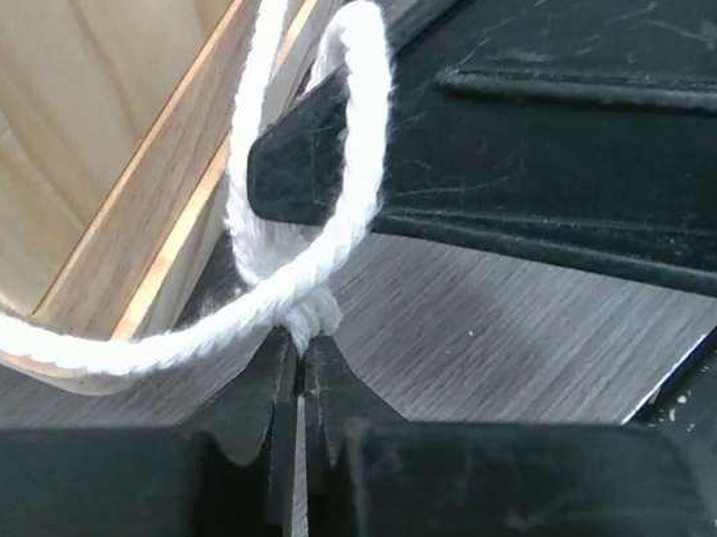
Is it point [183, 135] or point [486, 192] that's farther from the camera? point [183, 135]
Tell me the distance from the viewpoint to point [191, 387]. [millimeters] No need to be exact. 208
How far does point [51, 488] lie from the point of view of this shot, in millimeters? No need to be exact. 30
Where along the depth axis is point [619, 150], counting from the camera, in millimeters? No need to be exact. 82
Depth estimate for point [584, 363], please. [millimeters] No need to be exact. 209
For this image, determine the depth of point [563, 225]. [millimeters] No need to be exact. 87
